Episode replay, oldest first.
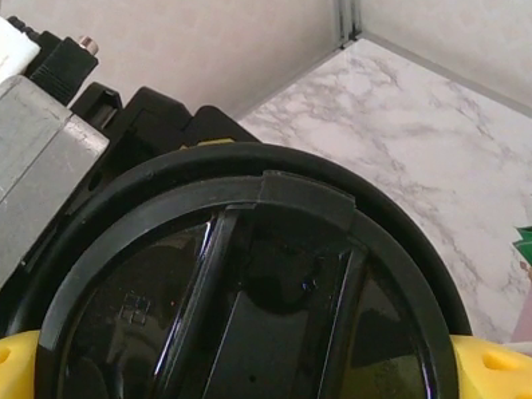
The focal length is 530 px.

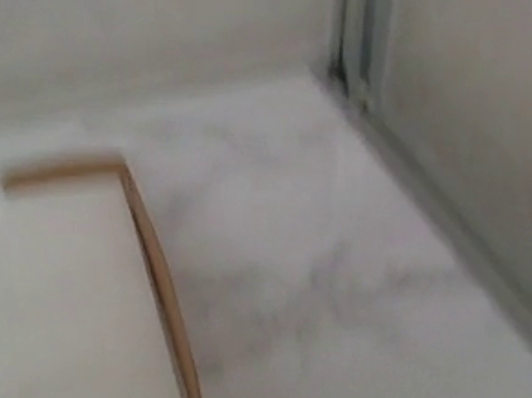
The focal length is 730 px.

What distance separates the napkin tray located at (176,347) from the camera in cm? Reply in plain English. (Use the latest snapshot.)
The depth at the napkin tray located at (176,347) is 29.7 cm.

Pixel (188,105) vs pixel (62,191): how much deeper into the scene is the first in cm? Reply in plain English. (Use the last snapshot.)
The depth gap between pixel (62,191) and the farther pixel (188,105) is 13.6 cm.

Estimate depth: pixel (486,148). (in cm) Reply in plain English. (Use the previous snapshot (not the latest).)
Pixel (486,148) appears at a camera distance of 67.3 cm.

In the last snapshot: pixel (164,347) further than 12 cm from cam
Yes.

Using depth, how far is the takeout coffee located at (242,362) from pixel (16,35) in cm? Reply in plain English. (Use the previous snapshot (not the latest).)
A string stretched from the takeout coffee located at (242,362) to pixel (16,35) would measure 8.0 cm.

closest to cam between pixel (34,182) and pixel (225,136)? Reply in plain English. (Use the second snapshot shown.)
The nearer to the camera, of pixel (34,182) and pixel (225,136), is pixel (34,182).

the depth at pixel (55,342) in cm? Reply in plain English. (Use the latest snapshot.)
The estimated depth of pixel (55,342) from the camera is 30.3 cm.

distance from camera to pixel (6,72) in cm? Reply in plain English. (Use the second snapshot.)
In camera coordinates, pixel (6,72) has a depth of 50.1 cm.

